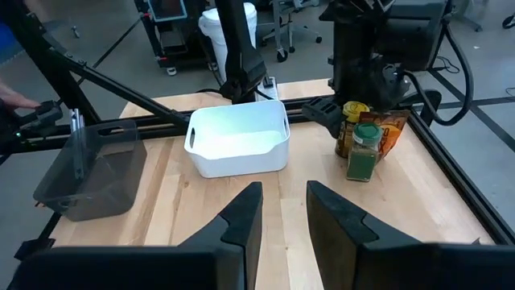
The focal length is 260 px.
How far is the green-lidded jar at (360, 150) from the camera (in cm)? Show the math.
Actual size ≈ 4.5 cm
Edges: (350, 149), (378, 154)
Apparent size = √((378 - 350)² + (154 - 149)²) = 28 px
Distance = focal length × actual size / apparent size = 260 × 4.5 / 28 = 41.8 cm
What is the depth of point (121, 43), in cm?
358.1
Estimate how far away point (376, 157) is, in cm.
43.2
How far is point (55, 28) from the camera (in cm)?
404.9
